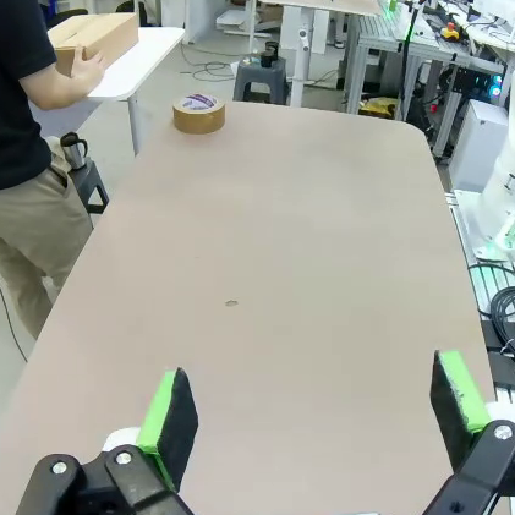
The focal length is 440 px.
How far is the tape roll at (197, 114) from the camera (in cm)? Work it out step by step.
Real size ≈ 10.4 cm
Edge pixels: (174, 114), (224, 114)
Size in the image = 224 - 174 = 50 px
Distance = focal length × real size / size in the image = 440 × 10.4 / 50 = 91.5 cm
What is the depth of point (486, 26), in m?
2.102
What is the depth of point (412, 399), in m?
0.499
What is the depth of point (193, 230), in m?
0.687
